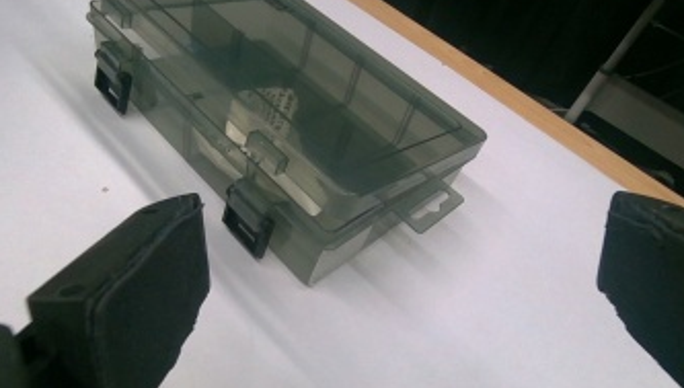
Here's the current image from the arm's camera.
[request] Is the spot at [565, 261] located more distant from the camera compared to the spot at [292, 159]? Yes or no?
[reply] Yes
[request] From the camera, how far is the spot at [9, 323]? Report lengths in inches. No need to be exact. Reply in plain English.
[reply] In camera coordinates, the spot at [9, 323] has a depth of 7 inches.
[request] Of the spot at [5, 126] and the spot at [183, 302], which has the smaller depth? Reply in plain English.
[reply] For the spot at [5, 126] versus the spot at [183, 302], closer to the camera is the spot at [183, 302].
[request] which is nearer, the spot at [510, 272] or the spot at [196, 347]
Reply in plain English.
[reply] From the camera's viewpoint, the closer of the spot at [510, 272] and the spot at [196, 347] is the spot at [196, 347].
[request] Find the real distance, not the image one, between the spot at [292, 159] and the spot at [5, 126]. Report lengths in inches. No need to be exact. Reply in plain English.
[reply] Measured point to point, the spot at [292, 159] and the spot at [5, 126] are 6 inches apart.
